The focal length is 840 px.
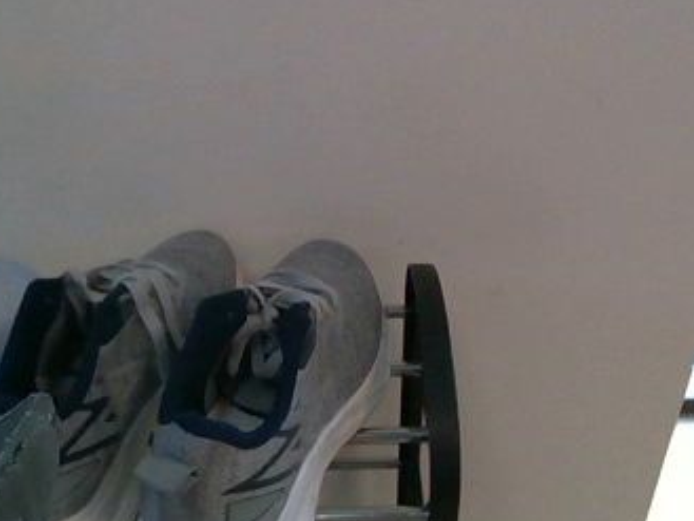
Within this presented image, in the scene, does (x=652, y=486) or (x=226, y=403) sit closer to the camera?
(x=226, y=403)

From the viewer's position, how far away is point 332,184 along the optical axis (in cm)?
59.3

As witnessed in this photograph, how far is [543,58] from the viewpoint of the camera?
54.9 cm

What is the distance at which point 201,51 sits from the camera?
540mm

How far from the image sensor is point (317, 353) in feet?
1.466

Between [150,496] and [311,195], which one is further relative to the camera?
[311,195]

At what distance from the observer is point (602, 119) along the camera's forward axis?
57.3 cm

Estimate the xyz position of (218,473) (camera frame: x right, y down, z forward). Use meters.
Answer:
(-0.061, 0.100, 0.397)

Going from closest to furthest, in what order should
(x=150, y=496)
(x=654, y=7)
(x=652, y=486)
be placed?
(x=150, y=496) → (x=654, y=7) → (x=652, y=486)

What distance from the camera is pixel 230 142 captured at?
22.61 inches

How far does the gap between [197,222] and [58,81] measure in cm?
13.5

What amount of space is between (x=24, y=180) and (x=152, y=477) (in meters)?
0.274

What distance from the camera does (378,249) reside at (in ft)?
2.033

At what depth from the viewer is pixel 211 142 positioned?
0.574 m

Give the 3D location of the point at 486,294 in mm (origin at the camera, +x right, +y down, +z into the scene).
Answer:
(106, 25, 643)

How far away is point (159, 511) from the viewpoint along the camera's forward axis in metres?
0.409

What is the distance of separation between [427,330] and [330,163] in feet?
0.459

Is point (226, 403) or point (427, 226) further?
point (427, 226)

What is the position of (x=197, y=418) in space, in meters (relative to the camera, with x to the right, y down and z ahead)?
(-0.070, 0.074, 0.396)

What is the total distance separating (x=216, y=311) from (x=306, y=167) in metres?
0.186

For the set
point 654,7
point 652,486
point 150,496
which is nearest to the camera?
point 150,496

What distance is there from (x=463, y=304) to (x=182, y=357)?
0.286 m

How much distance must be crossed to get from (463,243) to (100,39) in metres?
0.289
